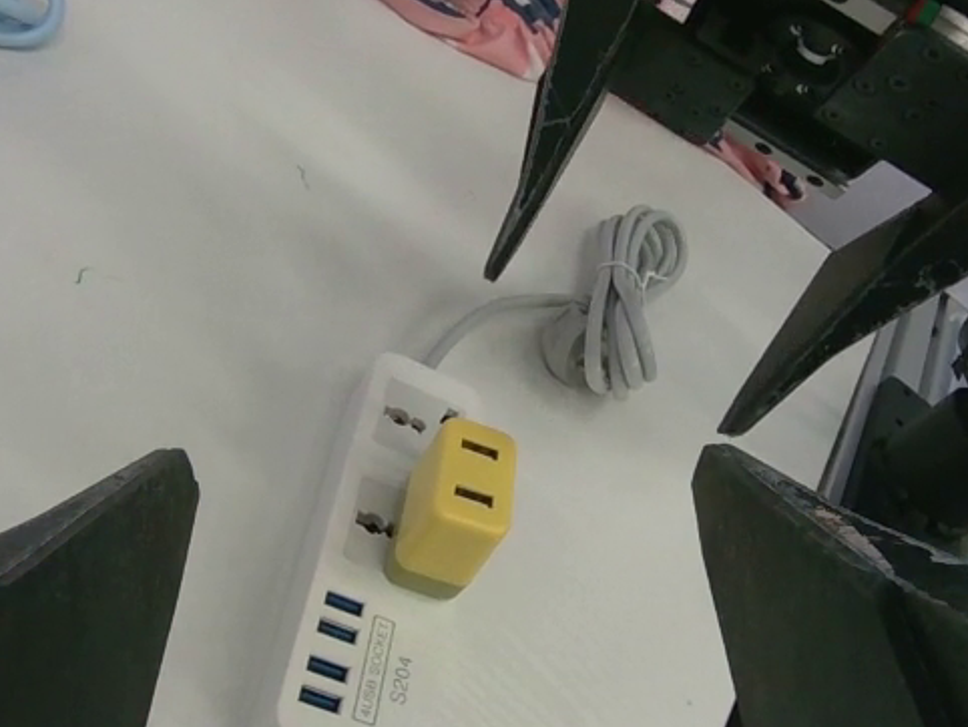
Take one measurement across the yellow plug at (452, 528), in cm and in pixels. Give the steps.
Actual size ≈ 5.6 cm
Edges: (434, 594), (481, 424)
Size in pixels = √((481 - 434)² + (594 - 424)²) = 176 px
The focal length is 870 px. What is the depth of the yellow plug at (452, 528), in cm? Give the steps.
Distance from the camera = focal length · actual size / size in pixels = 870 · 5.6 / 176 = 27.7 cm
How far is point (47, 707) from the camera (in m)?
0.094
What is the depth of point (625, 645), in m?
0.346
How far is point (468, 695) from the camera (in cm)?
30.2
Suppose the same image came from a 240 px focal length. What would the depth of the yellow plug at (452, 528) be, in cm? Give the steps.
Distance from the camera = focal length · actual size / size in pixels = 240 · 5.6 / 176 = 7.6 cm
